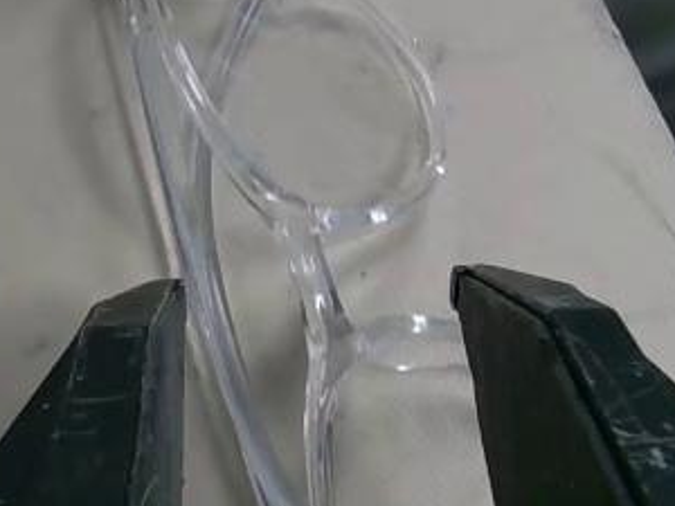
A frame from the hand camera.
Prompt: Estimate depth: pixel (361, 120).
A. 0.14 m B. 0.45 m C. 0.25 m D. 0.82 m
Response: A

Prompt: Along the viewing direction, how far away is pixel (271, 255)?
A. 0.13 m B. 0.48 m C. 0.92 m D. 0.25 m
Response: A

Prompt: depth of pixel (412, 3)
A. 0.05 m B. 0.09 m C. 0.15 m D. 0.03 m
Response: C

